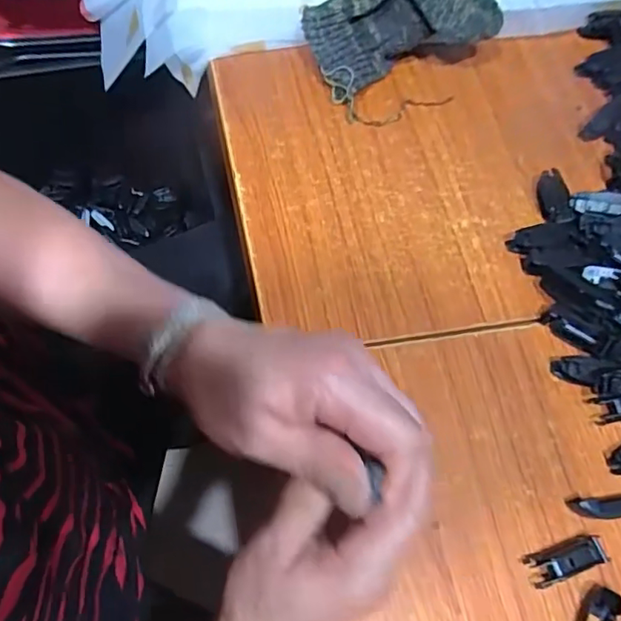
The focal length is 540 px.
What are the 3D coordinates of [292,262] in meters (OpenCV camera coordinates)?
(-0.015, -0.034, 0.409)

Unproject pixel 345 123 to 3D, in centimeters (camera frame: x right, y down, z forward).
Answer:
(2.6, -15.1, 46.6)

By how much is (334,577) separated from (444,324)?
0.213 meters

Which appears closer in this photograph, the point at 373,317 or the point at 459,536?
the point at 459,536

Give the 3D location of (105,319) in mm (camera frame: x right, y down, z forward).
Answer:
(-109, 5, 279)

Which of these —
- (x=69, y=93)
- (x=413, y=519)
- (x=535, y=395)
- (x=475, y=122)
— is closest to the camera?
(x=413, y=519)

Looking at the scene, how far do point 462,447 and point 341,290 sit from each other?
0.445 feet

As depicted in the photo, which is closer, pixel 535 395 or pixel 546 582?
pixel 546 582

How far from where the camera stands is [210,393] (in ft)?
0.795

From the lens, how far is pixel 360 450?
0.232 meters

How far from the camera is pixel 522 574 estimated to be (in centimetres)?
34.2

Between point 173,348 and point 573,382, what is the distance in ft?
0.915

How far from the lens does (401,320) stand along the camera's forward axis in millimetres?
401

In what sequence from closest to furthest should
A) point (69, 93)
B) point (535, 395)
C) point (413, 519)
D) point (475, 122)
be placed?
point (413, 519), point (535, 395), point (475, 122), point (69, 93)

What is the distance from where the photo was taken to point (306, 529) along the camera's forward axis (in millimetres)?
250

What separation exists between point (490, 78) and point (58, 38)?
0.632 metres

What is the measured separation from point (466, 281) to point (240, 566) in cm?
26.5

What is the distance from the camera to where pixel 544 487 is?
0.368m

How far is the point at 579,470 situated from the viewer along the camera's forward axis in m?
0.377

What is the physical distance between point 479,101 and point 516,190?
3.70 inches

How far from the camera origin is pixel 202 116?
0.877 m

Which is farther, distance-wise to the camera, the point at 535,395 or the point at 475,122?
the point at 475,122

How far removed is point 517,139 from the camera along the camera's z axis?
487 mm
